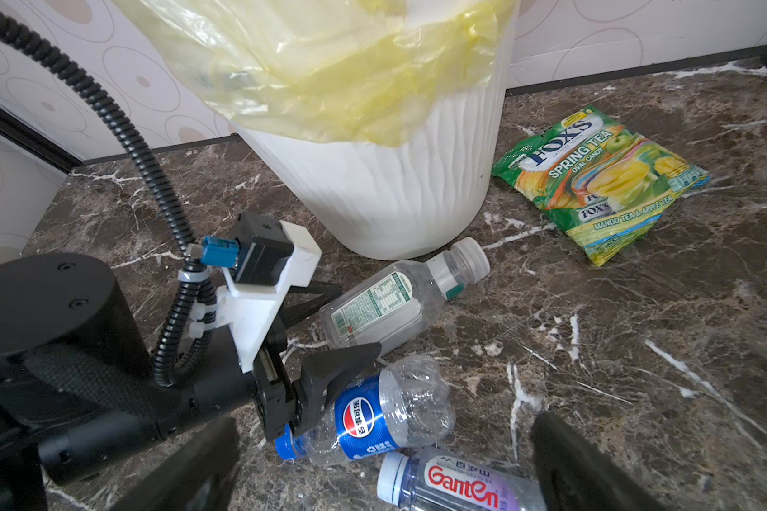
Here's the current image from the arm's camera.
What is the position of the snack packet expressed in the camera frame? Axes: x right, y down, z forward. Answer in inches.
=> [8.2, -3.1, 12.0]
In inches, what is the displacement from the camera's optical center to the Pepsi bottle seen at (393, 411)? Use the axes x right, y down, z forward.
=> [0.2, 4.3, 9.1]
